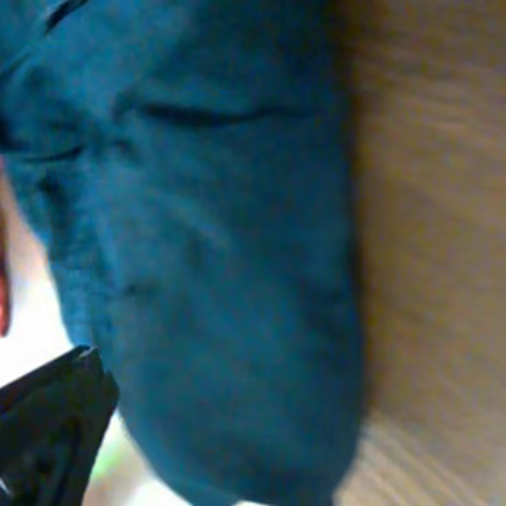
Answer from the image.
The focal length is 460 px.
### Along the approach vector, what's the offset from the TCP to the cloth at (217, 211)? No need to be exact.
3 inches.

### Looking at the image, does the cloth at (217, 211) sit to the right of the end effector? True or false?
False.

